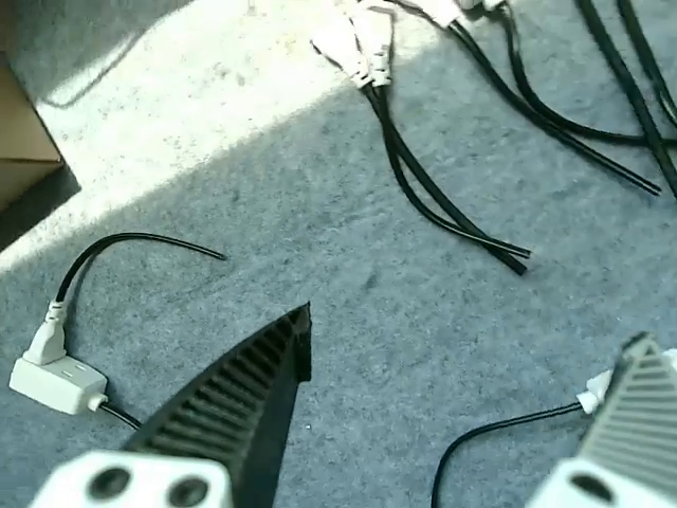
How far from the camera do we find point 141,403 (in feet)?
1.015

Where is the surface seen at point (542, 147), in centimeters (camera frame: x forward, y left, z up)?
(23.6, -10.0, 5.3)

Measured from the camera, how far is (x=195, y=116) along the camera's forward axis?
26.8 centimetres

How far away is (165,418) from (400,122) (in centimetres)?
19.8

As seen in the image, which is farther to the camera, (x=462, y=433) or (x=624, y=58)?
(x=462, y=433)

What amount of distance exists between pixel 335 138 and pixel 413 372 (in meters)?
0.136

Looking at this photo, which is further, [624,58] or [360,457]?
[360,457]

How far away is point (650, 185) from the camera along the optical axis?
22.3 cm

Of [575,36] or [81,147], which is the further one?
[81,147]

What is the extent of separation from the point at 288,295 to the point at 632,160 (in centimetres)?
18.9

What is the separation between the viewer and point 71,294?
0.305 meters

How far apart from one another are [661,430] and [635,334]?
0.187m

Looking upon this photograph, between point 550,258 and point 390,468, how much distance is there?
15.0cm

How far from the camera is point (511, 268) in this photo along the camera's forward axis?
247 millimetres

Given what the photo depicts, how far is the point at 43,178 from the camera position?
29.4 centimetres

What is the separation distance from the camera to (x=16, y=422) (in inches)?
13.13

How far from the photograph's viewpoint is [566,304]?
24.7cm

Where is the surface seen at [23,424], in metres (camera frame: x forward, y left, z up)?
(0.332, 0.219, -0.118)

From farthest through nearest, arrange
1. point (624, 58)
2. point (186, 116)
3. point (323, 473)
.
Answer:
point (323, 473), point (186, 116), point (624, 58)

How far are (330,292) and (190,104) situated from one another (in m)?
0.131

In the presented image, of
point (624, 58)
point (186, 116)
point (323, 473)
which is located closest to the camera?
point (624, 58)

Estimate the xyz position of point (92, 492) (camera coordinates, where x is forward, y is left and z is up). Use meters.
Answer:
(0.070, 0.036, -0.035)

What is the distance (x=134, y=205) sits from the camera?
0.285 metres
